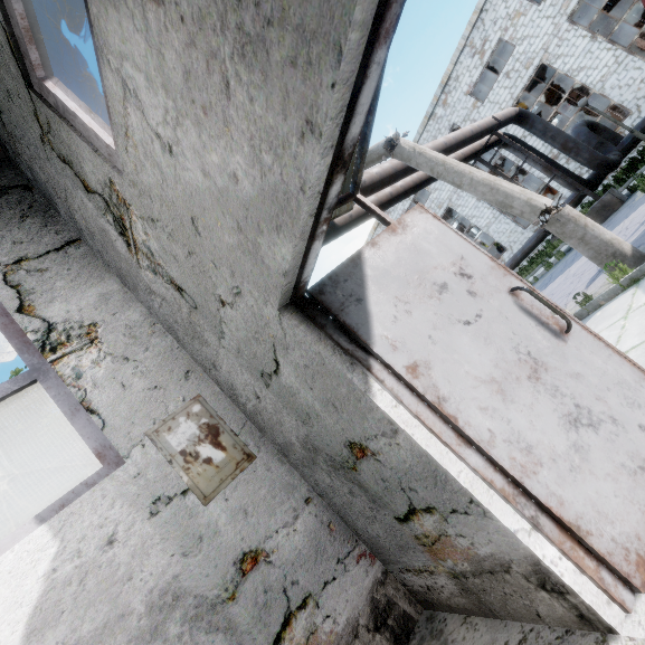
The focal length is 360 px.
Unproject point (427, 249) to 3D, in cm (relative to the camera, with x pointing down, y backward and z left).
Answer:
(-49, -243, -71)

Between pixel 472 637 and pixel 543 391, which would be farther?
pixel 472 637

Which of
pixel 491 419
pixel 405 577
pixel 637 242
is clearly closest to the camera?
pixel 491 419

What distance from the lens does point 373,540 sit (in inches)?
115

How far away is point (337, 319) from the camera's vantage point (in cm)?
209

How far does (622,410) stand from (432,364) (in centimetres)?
113

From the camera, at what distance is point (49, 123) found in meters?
2.99

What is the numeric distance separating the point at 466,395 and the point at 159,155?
2.22 m

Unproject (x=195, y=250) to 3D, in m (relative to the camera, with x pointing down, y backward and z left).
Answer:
(-0.48, -2.40, 0.86)

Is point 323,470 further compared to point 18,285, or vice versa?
point 18,285

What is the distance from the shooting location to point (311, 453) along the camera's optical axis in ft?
9.36

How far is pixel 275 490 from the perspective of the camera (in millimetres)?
3189

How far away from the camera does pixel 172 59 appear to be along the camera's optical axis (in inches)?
63.0

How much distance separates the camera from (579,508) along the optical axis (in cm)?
175

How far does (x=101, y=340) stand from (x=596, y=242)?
6850 mm

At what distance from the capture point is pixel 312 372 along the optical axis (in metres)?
2.19

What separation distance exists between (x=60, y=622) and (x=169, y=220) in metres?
2.80

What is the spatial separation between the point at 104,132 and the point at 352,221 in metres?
6.88

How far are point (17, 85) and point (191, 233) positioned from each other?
7.75ft

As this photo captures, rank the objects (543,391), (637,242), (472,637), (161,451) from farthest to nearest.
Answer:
(637,242) > (161,451) > (472,637) > (543,391)

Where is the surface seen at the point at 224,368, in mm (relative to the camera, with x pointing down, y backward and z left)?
(413, -3202, 883)

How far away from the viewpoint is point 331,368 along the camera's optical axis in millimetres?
2016

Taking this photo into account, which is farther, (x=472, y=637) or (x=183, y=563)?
(x=183, y=563)
